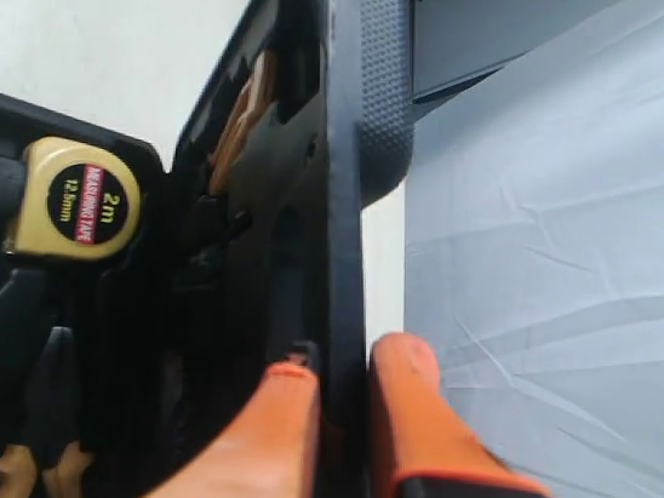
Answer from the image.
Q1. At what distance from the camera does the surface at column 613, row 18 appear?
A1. The distance from the camera to the surface at column 613, row 18 is 23.8 in.

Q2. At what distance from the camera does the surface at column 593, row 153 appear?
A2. The distance from the camera to the surface at column 593, row 153 is 22.9 in.

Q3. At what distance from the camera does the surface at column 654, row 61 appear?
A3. The distance from the camera to the surface at column 654, row 61 is 22.1 in.

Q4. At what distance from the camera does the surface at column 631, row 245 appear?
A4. The distance from the camera to the surface at column 631, row 245 is 21.0 in.

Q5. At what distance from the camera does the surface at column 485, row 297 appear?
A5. The distance from the camera to the surface at column 485, row 297 is 24.5 in.

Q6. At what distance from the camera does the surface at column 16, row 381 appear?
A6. The distance from the camera to the surface at column 16, row 381 is 10.7 in.

